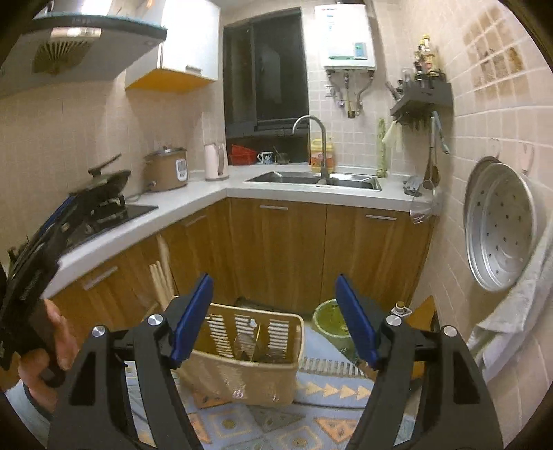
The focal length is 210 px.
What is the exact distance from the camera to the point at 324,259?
3.376ft

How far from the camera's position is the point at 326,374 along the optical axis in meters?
0.274

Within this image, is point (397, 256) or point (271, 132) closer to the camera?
point (397, 256)

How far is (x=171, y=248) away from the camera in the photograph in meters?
0.778

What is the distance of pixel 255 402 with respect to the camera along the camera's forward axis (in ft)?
0.736

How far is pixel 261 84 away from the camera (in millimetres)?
1401

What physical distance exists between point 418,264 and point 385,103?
1001mm

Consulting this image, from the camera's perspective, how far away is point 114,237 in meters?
0.521

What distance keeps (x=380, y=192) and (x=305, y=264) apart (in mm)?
515

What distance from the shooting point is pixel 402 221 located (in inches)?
31.97

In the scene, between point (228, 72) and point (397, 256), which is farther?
point (228, 72)

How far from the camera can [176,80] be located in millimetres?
979

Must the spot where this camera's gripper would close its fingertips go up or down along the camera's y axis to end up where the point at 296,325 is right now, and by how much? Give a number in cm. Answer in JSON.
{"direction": "down", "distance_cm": 7.8}

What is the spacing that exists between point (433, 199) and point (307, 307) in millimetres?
902

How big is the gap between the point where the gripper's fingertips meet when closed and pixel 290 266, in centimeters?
100.4

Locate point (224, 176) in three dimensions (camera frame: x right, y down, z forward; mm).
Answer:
(-324, -301, 1275)

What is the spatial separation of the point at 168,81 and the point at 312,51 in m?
0.980

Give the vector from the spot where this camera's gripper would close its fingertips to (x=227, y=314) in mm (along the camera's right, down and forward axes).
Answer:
(-62, 76, 117)

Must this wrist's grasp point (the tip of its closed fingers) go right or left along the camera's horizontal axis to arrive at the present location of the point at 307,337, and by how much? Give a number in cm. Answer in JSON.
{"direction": "right", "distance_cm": 5.6}

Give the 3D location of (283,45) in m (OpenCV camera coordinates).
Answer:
(0.059, -1.375, 1.197)

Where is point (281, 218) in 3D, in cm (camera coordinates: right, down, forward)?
(2.5, -3.2, 102.6)

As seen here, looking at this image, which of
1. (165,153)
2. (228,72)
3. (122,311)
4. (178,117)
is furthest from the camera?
(228,72)

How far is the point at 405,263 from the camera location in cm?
87.9

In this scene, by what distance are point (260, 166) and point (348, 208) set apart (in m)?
0.889

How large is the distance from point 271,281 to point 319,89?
1287 mm

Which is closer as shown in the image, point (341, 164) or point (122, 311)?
point (122, 311)

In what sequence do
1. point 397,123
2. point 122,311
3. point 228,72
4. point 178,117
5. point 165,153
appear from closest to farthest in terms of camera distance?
point 122,311 < point 397,123 < point 165,153 < point 178,117 < point 228,72
